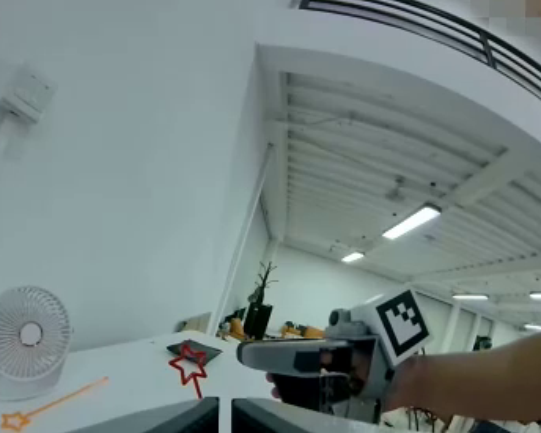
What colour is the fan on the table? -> The fan is white.
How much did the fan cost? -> I can't tell the fan's price from what I see.
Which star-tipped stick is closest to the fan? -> The orange star-tipped stick is the one next to the fan.
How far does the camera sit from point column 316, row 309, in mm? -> 5108 millimeters.
